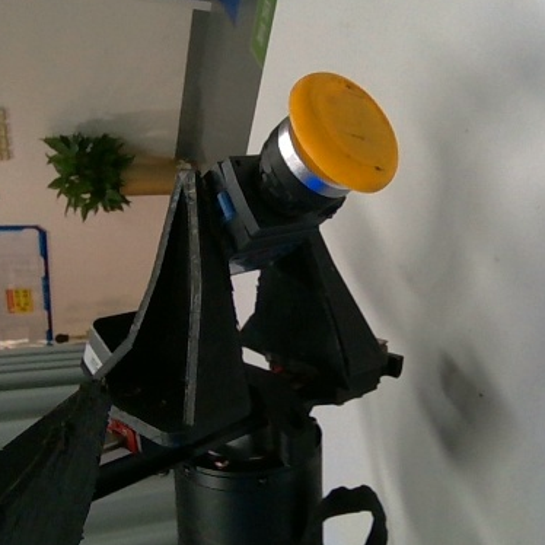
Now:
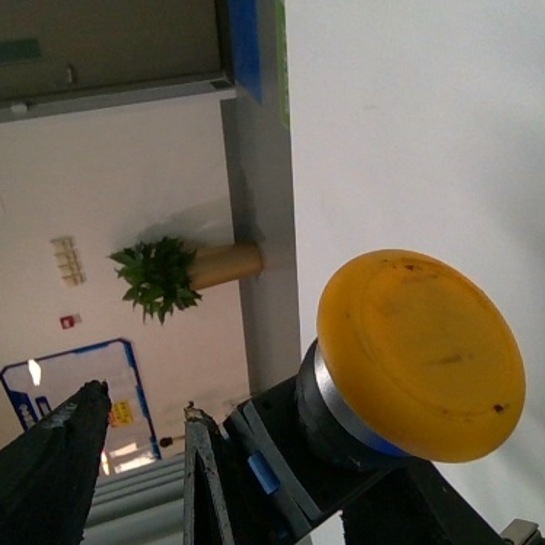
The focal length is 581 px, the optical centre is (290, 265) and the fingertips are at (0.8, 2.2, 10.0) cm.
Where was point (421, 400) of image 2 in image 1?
[338, 145]
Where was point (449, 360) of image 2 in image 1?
[357, 137]
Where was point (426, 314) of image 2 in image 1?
[351, 111]
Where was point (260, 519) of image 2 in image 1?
[216, 234]
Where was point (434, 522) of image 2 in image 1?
[321, 284]
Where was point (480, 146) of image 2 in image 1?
[417, 70]
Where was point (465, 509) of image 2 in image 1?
[343, 285]
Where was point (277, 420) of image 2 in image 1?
[242, 175]
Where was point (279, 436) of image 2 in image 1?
[241, 182]
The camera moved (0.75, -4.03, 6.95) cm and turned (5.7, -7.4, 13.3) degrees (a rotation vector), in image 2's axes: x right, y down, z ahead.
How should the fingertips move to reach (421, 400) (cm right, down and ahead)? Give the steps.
Match in image 1: (338, 145)
Lens distortion: small
Corrected for the turn = (338, 145) rotated by (-5.7, 7.4, -13.3) degrees = (390, 186)
Disparity in y = 186 - 400 = -214 px
Pixels from centre = 186 - 265 = -79 px
Depth = (focal length × move down - pixels from centre × move ahead) / disparity = (581 × (-4.03) - (-79) × 6.95) / (-214) = (-2341.43 - (-549.05)) / (-214) = -1792.38 / (-214) = 8.4 cm
Right of the camera = (x - centre x) × depth / focal length = (421 - 290) × 8.4 / 581 = 1.9 cm
Down from the camera = (y - centre y) × depth / focal length = (400 - 265) × 8.4 / 581 = 2.0 cm
From the fingertips = (right, down, depth) - fingertips = (1.9, 2.0, 8.4) - (0.8, 2.2, 10.0) = (1.1, -0.2, -1.6) cm
Between the fingers? maybe
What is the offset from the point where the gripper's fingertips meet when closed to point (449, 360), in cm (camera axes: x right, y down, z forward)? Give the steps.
Match in image 1: (357, 137)
Lens distortion: small
Corrected for the turn = (357, 137) rotated by (-5.7, 7.4, -13.3) degrees = (407, 174)
Disparity in y = 174 - 360 = -186 px
Pixels from centre = 174 - 265 = -91 px
Depth = (focal length × move down - pixels from centre × move ahead) / disparity = (581 × (-4.03) - (-91) × 6.95) / (-186) = (-2341.43 - (-632.45)) / (-186) = -1708.98 / (-186) = 9.2 cm
Right of the camera = (x - centre x) × depth / focal length = (449 - 290) × 9.2 / 581 = 2.5 cm
Down from the camera = (y - centre y) × depth / focal length = (360 - 265) × 9.2 / 581 = 1.5 cm
From the fingertips = (right, down, depth) - fingertips = (2.5, 1.5, 9.2) - (0.8, 2.2, 10.0) = (1.7, -0.7, -0.8) cm
Between the fingers? maybe
